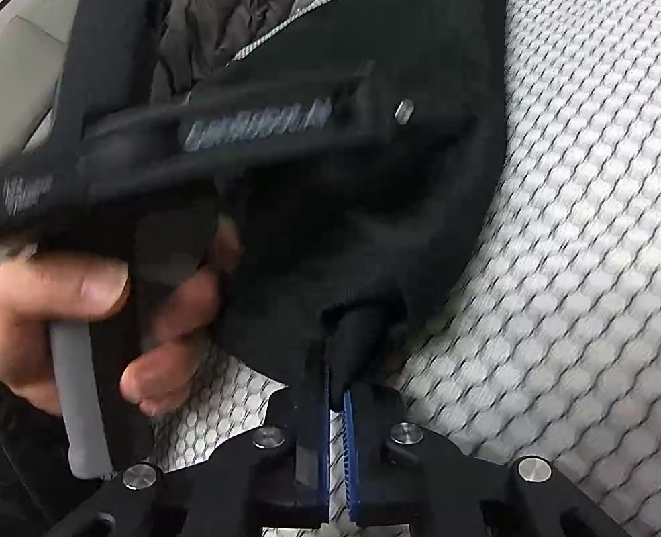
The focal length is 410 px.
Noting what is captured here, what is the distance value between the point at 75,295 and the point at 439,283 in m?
0.119

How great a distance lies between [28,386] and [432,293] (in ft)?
0.541

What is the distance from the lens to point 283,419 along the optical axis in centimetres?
9.5

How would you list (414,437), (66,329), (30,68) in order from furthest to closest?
(30,68) > (66,329) > (414,437)

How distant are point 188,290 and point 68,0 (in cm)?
178.0

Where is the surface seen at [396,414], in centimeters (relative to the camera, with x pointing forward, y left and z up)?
(9.8, -1.6, -3.7)

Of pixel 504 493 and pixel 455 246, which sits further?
pixel 455 246

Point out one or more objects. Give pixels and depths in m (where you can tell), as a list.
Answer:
- pants [417, 166]: 0.158 m
- sheet [646, 193]

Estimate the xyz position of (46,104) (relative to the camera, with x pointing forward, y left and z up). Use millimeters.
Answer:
(1151, 1032, 582)

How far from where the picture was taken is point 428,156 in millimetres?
158

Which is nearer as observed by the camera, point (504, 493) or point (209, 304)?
point (504, 493)

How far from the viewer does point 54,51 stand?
1.146 meters

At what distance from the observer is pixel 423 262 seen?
0.137 m

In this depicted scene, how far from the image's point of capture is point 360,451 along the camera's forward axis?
0.082 m

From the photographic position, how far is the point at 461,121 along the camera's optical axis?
0.519ft

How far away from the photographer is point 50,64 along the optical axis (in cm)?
114.4

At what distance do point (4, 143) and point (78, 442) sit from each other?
1517 millimetres

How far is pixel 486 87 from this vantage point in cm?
16.8
